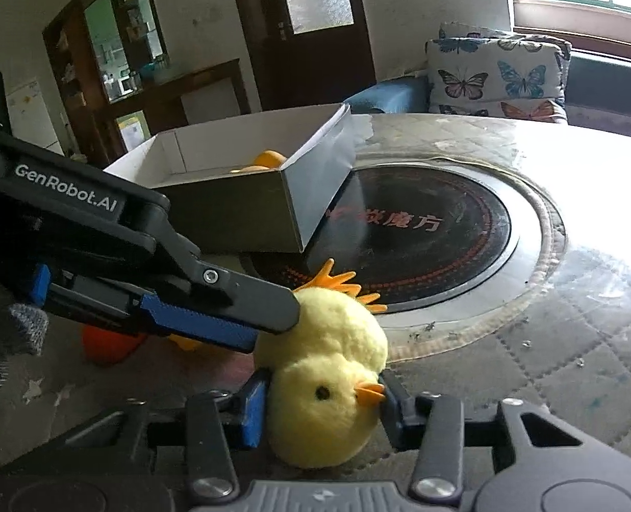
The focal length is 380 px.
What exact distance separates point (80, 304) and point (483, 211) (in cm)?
30.8

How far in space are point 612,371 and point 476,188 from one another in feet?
0.774

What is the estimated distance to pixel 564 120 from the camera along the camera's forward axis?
3.973 feet

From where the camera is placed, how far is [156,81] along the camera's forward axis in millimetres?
2535

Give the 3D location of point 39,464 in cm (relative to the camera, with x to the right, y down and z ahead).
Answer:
(-5.6, 4.0, 5.0)

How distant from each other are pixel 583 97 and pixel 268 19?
6.874 feet

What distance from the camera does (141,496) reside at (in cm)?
4.9

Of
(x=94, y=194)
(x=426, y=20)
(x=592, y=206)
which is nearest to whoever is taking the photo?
(x=94, y=194)

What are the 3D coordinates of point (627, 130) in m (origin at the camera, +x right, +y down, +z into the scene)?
(1.447, -0.630, 1.240)

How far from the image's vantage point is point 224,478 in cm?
5.7

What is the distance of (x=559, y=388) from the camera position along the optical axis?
0.154m

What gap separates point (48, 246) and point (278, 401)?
92 millimetres

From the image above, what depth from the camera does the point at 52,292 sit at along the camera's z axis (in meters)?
0.133

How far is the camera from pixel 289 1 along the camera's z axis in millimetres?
2259

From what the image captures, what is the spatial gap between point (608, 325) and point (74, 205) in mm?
266

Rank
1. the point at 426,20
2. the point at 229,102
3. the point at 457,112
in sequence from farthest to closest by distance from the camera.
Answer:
1. the point at 229,102
2. the point at 426,20
3. the point at 457,112

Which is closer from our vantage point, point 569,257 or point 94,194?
point 94,194

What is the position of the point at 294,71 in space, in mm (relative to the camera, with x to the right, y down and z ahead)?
(-163, -1353, 2508)

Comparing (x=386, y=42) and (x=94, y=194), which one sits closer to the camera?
(x=94, y=194)

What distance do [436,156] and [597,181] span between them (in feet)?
0.640

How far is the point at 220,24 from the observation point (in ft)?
7.496

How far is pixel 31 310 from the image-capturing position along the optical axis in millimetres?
106

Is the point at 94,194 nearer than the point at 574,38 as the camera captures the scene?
Yes
